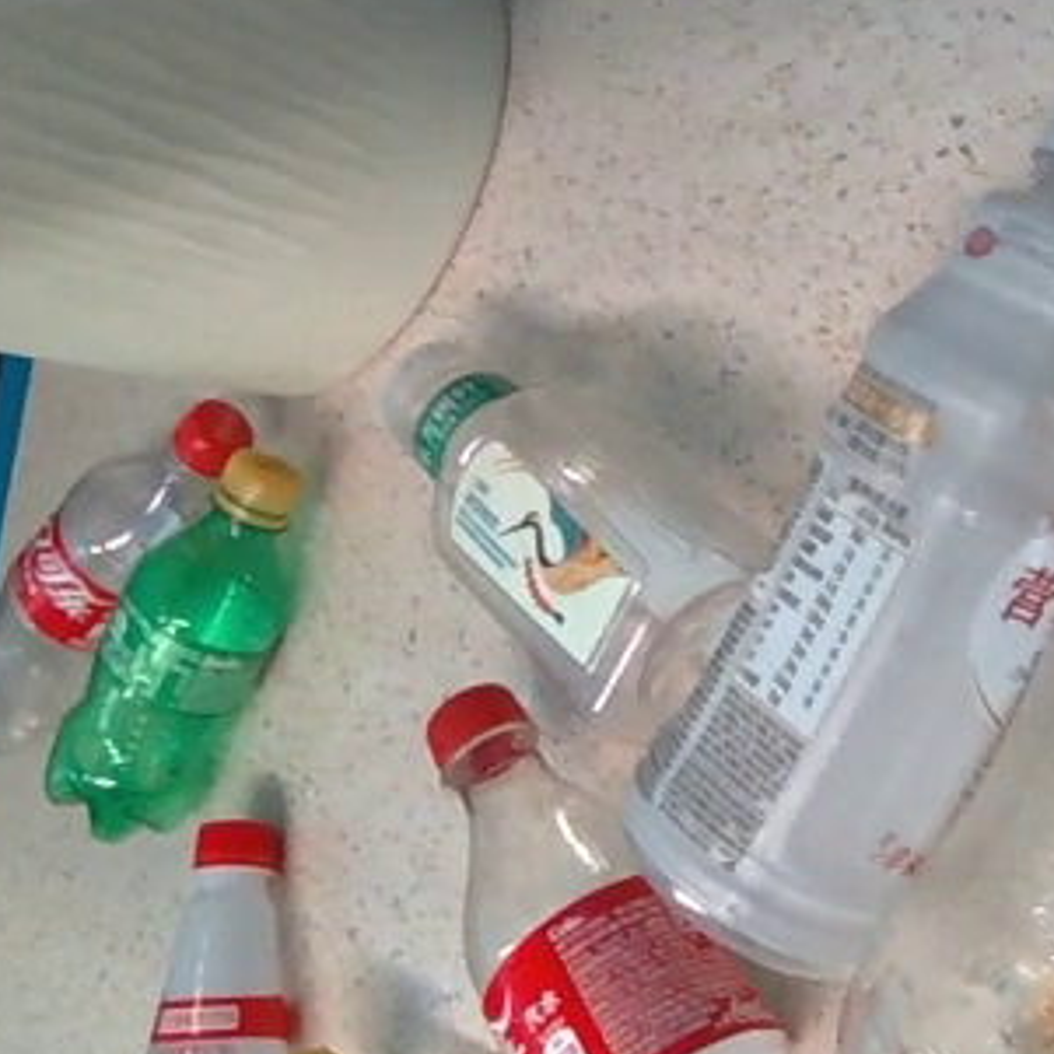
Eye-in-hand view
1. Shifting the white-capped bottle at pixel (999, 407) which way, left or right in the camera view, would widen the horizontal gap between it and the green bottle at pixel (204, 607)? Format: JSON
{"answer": "right"}
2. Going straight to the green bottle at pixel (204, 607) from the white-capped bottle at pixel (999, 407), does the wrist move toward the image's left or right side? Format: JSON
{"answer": "left"}
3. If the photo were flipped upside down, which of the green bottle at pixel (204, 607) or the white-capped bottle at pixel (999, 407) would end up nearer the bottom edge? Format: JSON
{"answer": "the white-capped bottle"}
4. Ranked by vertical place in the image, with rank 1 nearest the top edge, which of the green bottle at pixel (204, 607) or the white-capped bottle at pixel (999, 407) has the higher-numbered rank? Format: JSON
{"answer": "the green bottle"}
